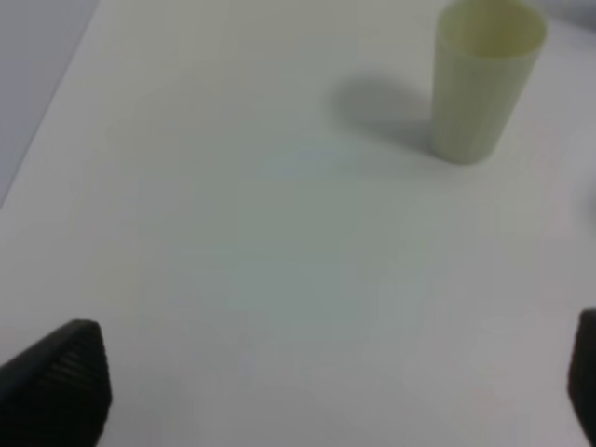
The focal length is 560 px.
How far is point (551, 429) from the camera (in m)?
0.31
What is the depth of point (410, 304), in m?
0.37
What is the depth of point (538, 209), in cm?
41.0
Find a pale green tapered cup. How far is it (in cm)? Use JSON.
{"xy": [489, 39], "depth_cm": 40.2}
